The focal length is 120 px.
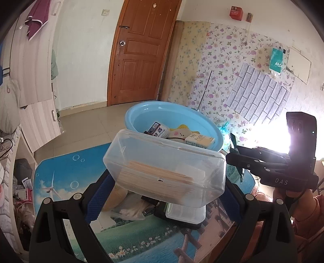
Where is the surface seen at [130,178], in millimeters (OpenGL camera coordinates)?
(-25, -34, -92)

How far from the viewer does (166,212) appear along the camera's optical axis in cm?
15.3

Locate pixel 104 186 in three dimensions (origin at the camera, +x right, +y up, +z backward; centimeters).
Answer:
(-4.6, -4.0, -8.5)

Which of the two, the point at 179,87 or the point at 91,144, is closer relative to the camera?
the point at 91,144

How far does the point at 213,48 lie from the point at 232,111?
2.749 feet

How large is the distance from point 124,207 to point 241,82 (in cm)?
152.3

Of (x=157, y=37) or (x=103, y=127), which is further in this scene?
(x=157, y=37)

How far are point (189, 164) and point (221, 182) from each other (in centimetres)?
2.7

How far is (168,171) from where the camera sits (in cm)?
8.1

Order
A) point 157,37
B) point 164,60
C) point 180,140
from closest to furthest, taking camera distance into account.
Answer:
point 180,140
point 157,37
point 164,60

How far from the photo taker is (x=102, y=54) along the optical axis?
1.115 m

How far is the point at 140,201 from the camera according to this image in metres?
0.196

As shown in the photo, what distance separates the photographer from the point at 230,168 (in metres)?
0.341

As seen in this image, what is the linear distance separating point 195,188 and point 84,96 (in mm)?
1665

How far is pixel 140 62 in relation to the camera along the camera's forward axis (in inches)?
59.82

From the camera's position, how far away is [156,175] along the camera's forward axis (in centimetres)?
8.1

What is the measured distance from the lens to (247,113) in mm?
1168

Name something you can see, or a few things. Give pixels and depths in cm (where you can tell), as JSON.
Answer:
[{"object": "clear box", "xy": [164, 166]}, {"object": "table", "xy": [60, 178], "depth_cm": 19.7}]
